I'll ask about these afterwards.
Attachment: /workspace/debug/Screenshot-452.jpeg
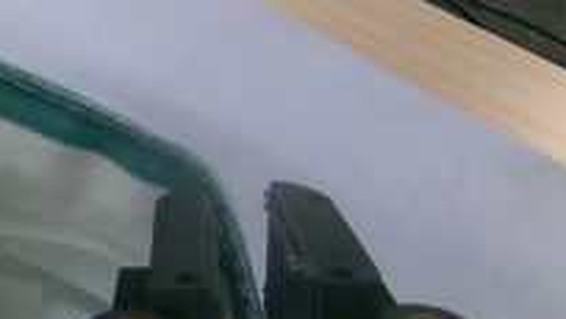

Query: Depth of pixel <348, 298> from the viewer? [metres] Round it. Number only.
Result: 0.08
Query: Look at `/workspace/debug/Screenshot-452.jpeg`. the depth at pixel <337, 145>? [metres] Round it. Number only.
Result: 0.24
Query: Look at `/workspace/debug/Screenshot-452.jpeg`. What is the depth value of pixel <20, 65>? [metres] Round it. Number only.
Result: 0.25
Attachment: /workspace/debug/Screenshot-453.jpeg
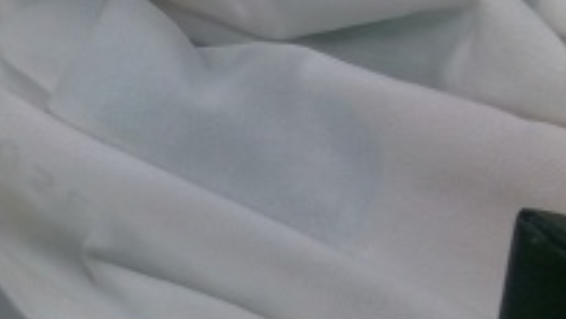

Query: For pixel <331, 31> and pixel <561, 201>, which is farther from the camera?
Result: pixel <331, 31>
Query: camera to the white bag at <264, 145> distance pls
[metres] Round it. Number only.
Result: 0.16
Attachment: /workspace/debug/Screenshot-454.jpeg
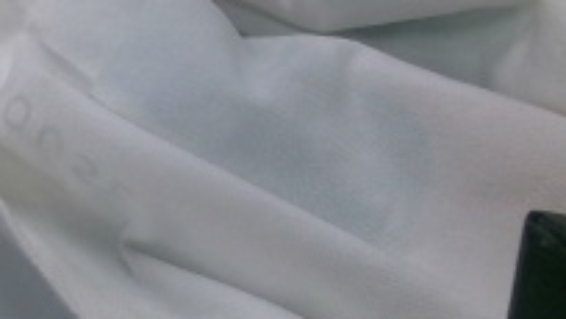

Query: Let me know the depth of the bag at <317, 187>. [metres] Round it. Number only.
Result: 0.16
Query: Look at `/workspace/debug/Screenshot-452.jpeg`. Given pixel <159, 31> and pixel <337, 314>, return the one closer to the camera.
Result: pixel <337, 314>
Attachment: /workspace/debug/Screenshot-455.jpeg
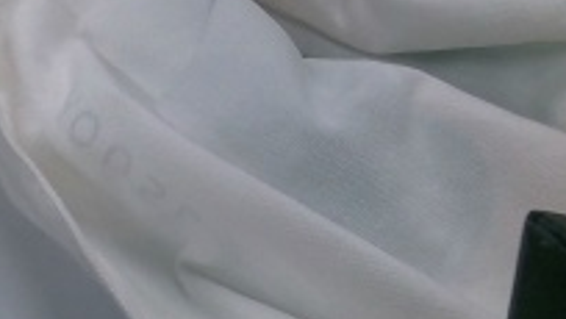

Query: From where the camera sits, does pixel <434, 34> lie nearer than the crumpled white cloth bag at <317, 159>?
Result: No
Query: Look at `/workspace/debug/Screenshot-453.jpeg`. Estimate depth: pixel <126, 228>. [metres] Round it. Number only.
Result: 0.15
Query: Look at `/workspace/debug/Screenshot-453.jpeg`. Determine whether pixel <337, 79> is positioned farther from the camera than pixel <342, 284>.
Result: Yes
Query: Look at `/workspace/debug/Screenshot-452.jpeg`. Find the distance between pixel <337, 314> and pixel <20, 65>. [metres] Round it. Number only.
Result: 0.22
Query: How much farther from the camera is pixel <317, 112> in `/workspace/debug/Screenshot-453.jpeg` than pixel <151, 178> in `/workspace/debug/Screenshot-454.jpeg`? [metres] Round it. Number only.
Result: 0.03
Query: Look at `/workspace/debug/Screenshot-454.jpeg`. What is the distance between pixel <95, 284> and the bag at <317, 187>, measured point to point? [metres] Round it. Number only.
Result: 0.06
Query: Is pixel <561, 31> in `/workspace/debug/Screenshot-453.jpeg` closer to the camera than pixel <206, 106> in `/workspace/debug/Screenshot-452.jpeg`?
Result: Yes
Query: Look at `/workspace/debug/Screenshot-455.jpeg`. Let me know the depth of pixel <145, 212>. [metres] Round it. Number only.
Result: 0.15
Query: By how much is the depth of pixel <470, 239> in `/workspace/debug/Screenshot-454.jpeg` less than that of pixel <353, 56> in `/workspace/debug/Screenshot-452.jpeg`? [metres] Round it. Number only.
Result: 0.11
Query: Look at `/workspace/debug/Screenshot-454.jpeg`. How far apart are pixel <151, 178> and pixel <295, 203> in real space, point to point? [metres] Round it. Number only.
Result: 0.04
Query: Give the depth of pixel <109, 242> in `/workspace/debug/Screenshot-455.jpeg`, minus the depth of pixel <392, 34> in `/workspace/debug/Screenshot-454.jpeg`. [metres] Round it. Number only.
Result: -0.07
